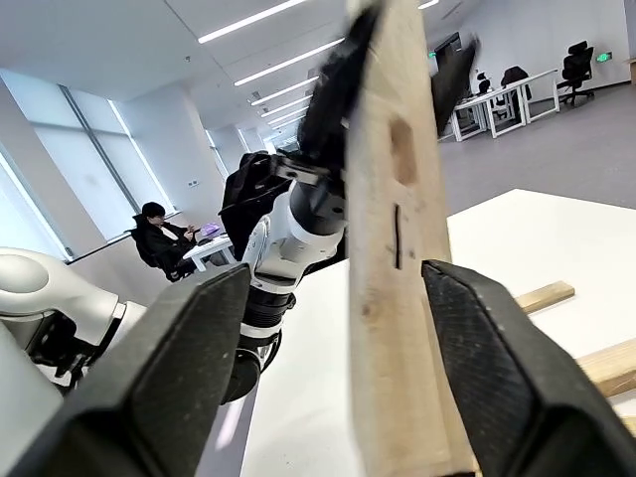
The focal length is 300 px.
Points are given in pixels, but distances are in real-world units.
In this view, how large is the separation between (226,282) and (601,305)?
0.46m

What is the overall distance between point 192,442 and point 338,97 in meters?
0.16

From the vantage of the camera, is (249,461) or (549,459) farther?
(249,461)

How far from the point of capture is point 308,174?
0.632ft

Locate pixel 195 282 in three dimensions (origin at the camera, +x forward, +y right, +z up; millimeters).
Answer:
(74, -33, -7)

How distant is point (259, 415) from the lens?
1.416 feet

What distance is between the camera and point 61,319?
0.899 feet

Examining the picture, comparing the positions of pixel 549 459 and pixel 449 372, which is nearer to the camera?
pixel 549 459

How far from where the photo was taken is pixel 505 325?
0.06 metres

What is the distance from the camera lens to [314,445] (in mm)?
351

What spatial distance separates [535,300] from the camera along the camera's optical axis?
1.318 ft

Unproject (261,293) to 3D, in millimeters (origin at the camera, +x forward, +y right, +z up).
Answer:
(307, -69, -41)

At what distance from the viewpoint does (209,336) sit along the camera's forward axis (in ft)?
0.24

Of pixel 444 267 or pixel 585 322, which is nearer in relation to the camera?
pixel 444 267

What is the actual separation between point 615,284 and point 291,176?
0.45 metres

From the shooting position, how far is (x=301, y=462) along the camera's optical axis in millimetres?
338
